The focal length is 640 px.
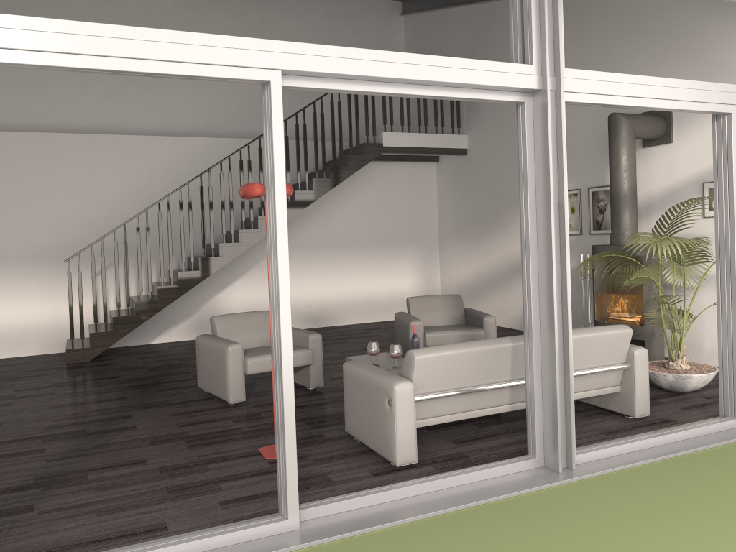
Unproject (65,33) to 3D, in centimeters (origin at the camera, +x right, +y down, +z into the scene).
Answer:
(-125, -90, 263)

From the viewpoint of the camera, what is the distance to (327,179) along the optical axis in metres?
9.23

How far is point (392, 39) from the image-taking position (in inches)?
468

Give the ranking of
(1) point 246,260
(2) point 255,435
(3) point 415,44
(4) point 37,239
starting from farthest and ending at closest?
(3) point 415,44, (1) point 246,260, (4) point 37,239, (2) point 255,435

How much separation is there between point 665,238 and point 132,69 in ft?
13.2

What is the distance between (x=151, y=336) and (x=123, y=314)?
3.15ft

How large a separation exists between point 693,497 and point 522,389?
4.10 ft

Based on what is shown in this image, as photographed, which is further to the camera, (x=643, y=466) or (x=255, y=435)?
(x=255, y=435)

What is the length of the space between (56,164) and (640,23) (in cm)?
755

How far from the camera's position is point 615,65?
736cm

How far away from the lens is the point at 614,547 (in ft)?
9.25

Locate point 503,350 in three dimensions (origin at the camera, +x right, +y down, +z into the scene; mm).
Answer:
(880, 643, 4136)

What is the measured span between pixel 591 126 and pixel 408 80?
512cm

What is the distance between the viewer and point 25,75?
9406mm

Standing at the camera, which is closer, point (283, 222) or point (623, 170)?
point (283, 222)

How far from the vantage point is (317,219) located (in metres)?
10.2

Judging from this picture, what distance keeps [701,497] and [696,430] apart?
1.00 meters

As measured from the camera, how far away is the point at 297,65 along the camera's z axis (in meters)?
3.04

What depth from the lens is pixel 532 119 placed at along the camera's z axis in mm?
3720

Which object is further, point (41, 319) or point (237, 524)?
point (41, 319)

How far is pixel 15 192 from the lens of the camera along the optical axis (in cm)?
848

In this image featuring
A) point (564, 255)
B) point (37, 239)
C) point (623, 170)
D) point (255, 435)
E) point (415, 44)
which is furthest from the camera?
point (415, 44)

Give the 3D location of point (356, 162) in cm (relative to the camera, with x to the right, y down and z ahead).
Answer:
(-18, -132, 943)
